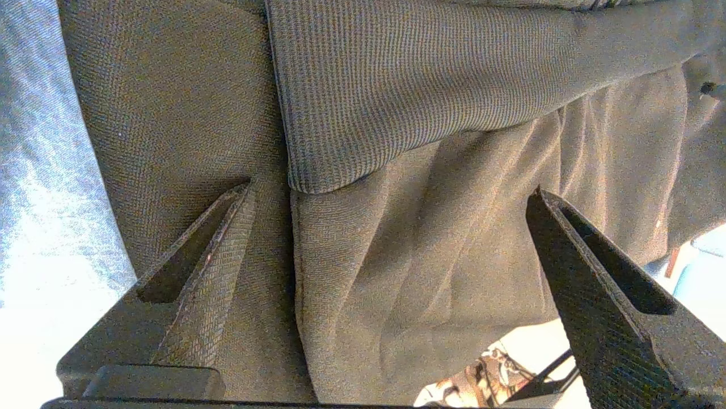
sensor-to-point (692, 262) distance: 45.6 inches
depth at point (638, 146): 11.6 inches
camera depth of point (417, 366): 9.0 inches
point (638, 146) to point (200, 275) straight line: 13.4 inches
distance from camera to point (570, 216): 4.2 inches
